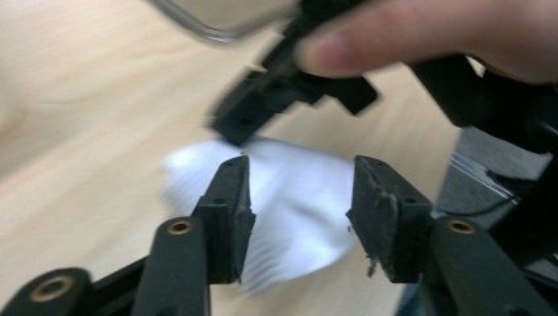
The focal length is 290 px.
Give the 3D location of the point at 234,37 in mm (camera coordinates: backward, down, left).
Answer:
(-274, -116, 42)

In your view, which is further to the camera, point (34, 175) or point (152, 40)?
point (152, 40)

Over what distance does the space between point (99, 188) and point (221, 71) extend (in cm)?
13.4

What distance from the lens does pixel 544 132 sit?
0.874 ft

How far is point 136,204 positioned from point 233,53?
16.3 centimetres

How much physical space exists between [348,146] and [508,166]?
1363 mm

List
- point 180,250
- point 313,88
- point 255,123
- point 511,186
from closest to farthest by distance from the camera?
point 180,250
point 313,88
point 255,123
point 511,186

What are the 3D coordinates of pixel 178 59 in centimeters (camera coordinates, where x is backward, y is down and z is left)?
(-24.3, -8.4, 8.6)

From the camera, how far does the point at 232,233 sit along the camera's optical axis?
2.88 inches

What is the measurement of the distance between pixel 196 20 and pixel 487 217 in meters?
1.21

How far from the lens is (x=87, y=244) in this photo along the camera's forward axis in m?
0.15

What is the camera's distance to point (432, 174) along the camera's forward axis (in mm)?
232

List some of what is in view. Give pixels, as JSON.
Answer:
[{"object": "white cloth", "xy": [296, 204]}]

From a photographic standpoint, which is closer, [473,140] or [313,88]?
[313,88]

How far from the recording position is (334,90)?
125 millimetres

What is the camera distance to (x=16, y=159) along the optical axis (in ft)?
0.54

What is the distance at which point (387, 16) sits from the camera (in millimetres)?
87

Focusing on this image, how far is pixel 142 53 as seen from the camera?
0.24 m
